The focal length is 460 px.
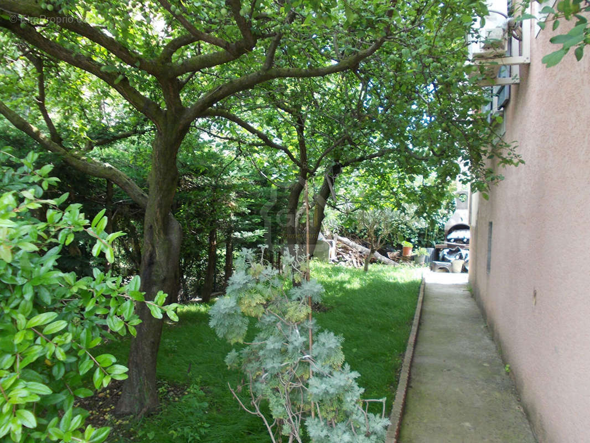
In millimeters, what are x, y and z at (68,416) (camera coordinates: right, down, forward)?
(-862, 741, 1734)

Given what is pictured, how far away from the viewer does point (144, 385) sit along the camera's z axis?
17.4 feet

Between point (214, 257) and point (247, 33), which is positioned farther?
point (214, 257)

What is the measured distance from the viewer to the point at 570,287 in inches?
149

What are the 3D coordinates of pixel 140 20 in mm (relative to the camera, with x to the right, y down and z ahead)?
(-2221, -2881, 6535)

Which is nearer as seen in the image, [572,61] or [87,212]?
[572,61]

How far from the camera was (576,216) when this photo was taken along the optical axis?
3.71 meters

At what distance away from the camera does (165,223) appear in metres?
5.66

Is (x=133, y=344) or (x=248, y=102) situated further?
(x=248, y=102)

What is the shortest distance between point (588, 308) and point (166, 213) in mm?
4481

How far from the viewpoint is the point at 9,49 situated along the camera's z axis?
715cm

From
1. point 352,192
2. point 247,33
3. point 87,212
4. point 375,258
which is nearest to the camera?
point 247,33

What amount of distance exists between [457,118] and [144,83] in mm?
4638

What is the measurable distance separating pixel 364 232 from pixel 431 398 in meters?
15.2

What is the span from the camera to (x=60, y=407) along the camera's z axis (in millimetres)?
1921

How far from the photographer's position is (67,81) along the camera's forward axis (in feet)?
26.7

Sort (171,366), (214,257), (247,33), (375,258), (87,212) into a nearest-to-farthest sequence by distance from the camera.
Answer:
1. (247,33)
2. (171,366)
3. (87,212)
4. (214,257)
5. (375,258)

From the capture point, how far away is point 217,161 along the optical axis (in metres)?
9.56

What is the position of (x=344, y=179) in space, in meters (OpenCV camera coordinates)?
(1.44, -1.23, 13.23)

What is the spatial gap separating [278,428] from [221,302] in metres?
1.38

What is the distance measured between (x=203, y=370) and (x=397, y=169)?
20.8ft

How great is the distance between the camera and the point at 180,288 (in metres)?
10.8

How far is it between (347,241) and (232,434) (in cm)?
1929
